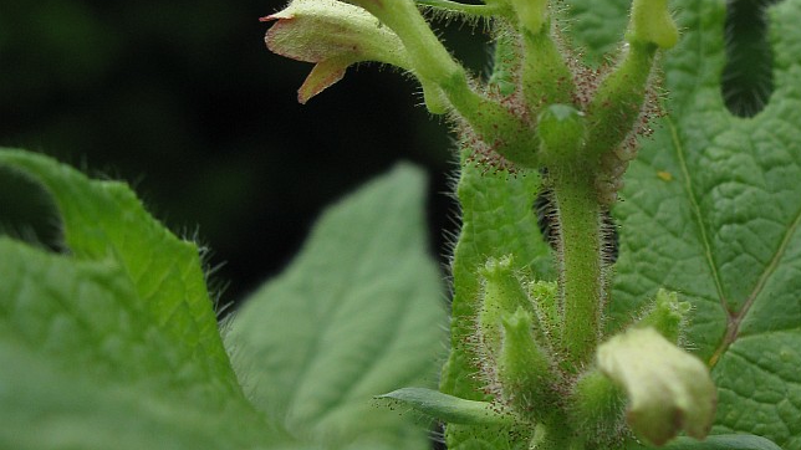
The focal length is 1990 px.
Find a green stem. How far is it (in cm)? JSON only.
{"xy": [578, 261], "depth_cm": 10.6}
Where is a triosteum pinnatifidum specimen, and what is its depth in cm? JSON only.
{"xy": [552, 148], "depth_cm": 10.4}
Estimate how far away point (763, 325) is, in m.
0.124
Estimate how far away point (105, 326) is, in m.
0.090
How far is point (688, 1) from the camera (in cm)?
13.7
